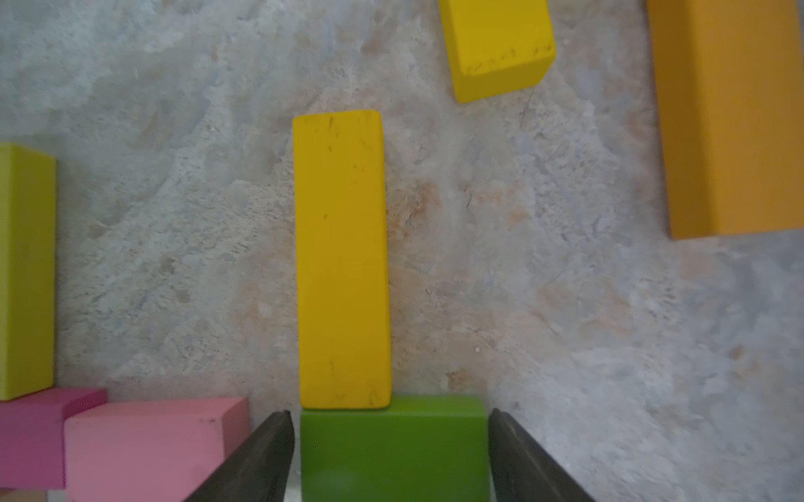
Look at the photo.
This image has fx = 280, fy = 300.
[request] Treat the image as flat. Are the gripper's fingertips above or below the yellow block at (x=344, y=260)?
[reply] Below.
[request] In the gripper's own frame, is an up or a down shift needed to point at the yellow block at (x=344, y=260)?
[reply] Up.
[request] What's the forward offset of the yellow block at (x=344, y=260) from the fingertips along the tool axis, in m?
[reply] Around 0.015 meters.
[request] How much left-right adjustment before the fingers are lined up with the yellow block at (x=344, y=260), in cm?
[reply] 1.5 centimeters left.
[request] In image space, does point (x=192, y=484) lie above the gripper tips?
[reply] No.
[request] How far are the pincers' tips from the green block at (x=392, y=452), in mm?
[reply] Around 13 millimeters.
